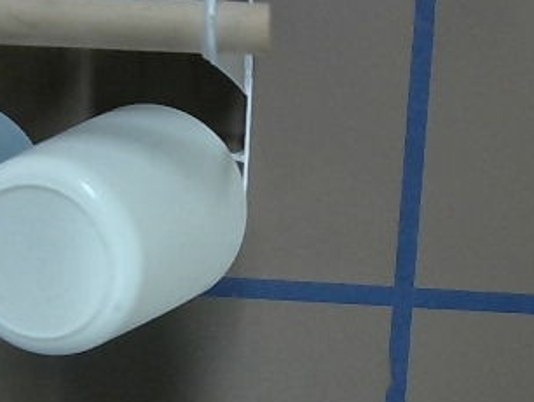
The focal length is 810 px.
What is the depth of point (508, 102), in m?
0.39
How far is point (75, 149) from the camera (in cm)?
23.1
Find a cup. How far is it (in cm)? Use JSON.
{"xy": [89, 235], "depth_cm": 22.3}
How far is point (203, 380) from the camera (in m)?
0.39
